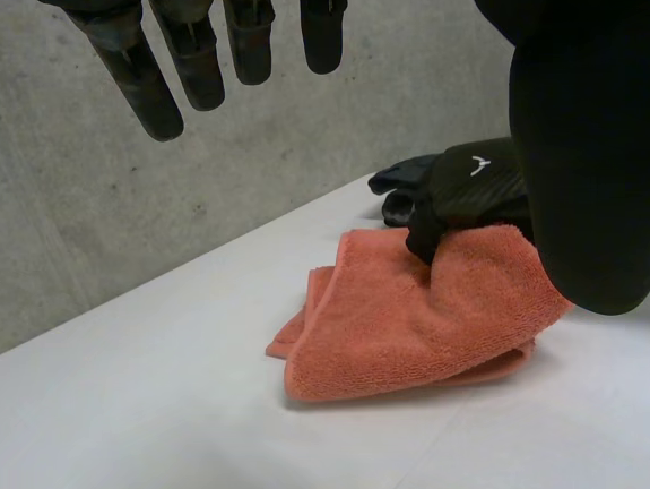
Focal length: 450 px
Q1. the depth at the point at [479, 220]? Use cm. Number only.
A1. 32.6

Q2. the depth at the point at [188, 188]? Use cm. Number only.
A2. 72.9

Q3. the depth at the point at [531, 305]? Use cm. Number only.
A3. 28.8

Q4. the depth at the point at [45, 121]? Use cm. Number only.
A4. 58.6

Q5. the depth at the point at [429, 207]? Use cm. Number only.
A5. 35.8

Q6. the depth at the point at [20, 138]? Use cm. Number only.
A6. 57.0

